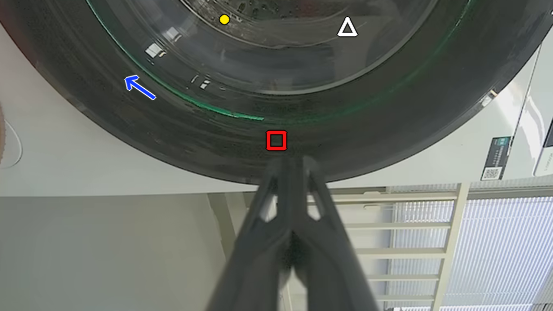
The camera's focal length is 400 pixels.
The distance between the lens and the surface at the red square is 447 millimetres.
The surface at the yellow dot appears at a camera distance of 422 millimetres.
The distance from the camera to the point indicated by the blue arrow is 411 millimetres.
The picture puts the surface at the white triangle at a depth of 413 millimetres.
